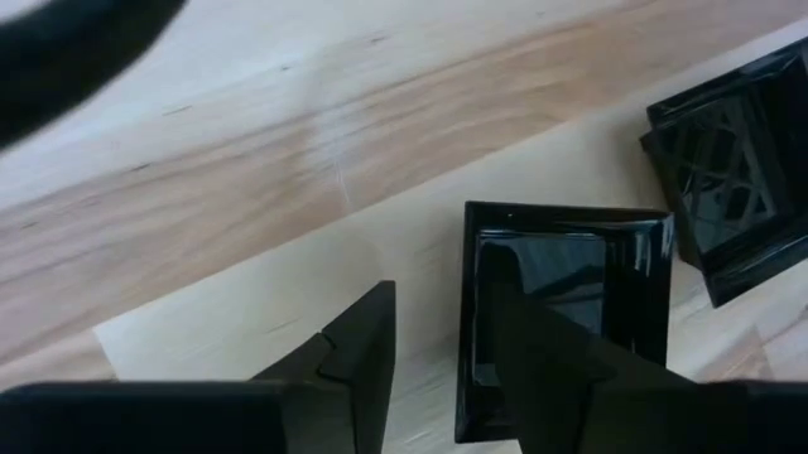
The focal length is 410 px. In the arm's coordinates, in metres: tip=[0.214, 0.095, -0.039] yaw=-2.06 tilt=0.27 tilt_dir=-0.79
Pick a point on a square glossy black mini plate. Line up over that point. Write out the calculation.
Square glossy black mini plate: pixel (594, 290)
Spot straight below the gripper: (438, 293)
Gap right in the image ~ 0.044 m
Gap up in the image ~ 0.001 m
Image right, in the arm's axes = (cos(yaw), sin(yaw)) = (cos(-2.06), sin(-2.06)) = (-0.470, -0.883)
Image up, in the arm's axes = (-sin(yaw), cos(yaw)) = (0.883, -0.470)
Move = gap right * image right + gap up * image up = 0.044 * (-0.470, -0.883) + 0.001 * (0.883, -0.470) = (-0.020, -0.039) m
New position = tip + move = (0.214, 0.095) + (-0.020, -0.039) = (0.194, 0.056) m
Distance to move = sqrt((-0.020)**2 + (-0.039)**2) = 0.044 m
Lined up already (within 0.02 m)? 0.044 >= 0.02, so no
